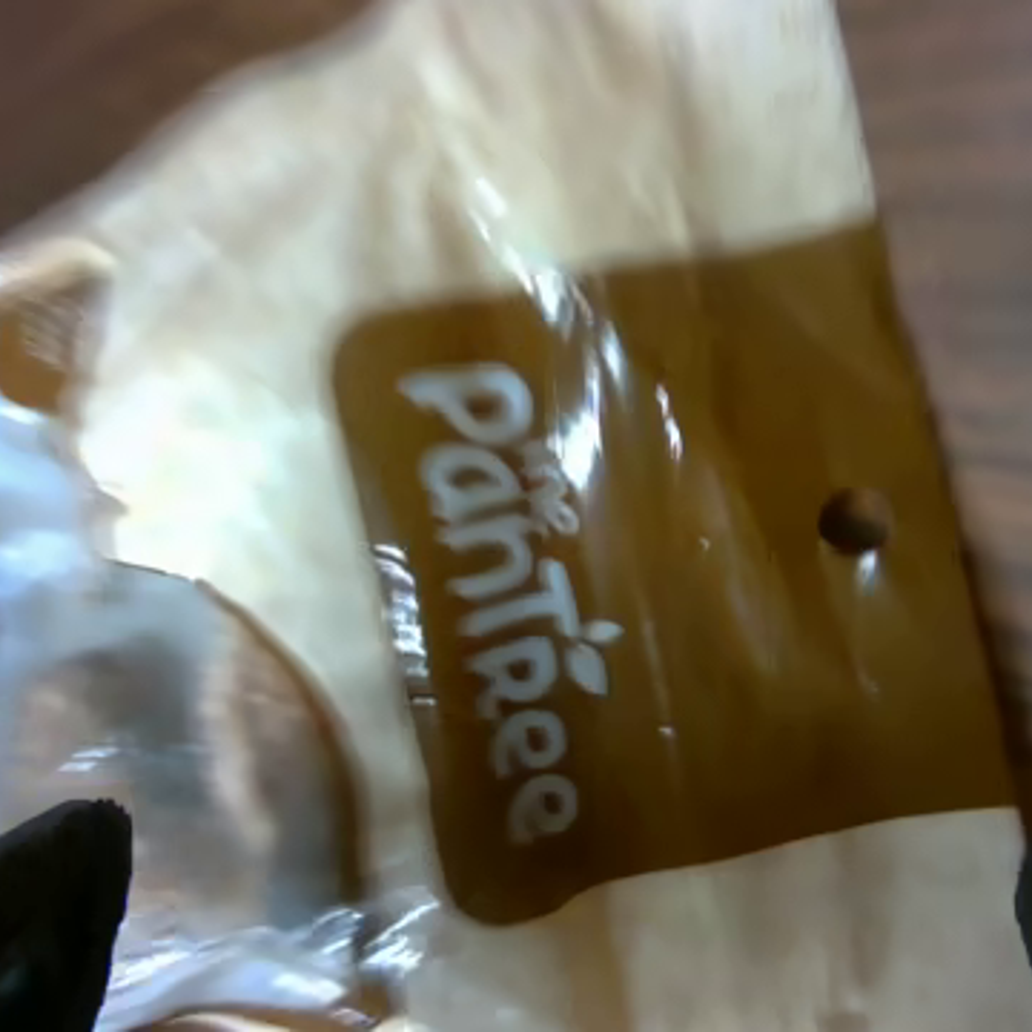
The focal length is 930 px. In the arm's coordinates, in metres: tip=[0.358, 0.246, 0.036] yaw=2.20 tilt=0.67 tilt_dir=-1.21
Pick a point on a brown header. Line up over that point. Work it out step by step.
Brown header: at (632, 606)
Going straight down, the gripper lands at: (728, 735)
Offset right in the image ≈ -0.014 m
Offset up in the image ≈ 0.015 m
Image right, in the arm's axes = (cos(yaw), sin(yaw)) = (cos(2.20), sin(2.20)) = (-0.589, 0.808)
Image up, in the arm's axes = (-sin(yaw), cos(yaw)) = (-0.808, -0.589)
Move = offset right * image right + offset up * image up = -0.014 * (-0.589, 0.808) + 0.015 * (-0.808, -0.589) = (-0.004, -0.020) m
New position = tip + move = (0.358, 0.246) + (-0.004, -0.020) = (0.354, 0.226) m
Distance to move = sqrt((-0.004)^2 + (-0.020)^2) = 0.02040 m
Lined up before the move (within 0.02 m)? 0.02040 >= 0.02, so no
